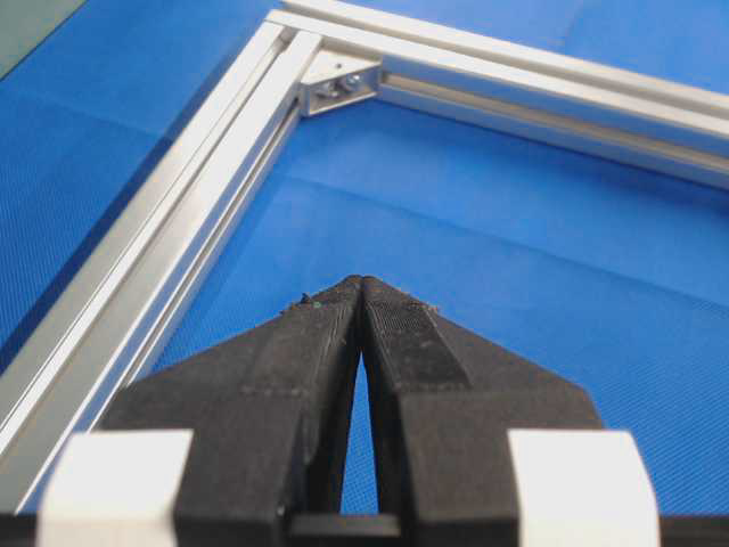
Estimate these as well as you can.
Looking at the surface at (407, 384) and the surface at (674, 437), the camera sits closer to the surface at (407, 384).
As far as I can tell, the surface at (395, 223) is 30.5 centimeters from the camera.
The camera is separated from the surface at (195, 170) by 29.1 centimeters.
From the viewpoint of this photo, the surface at (662, 96) is 32.2 centimeters away.
The surface at (95, 198) is at a depth of 30.7 centimeters.
The segment joining the surface at (674, 437) and the surface at (705, 246) has a length of 9.6 centimeters.
Between the surface at (95, 198) and the surface at (395, 223), the distance is 12.8 centimeters.
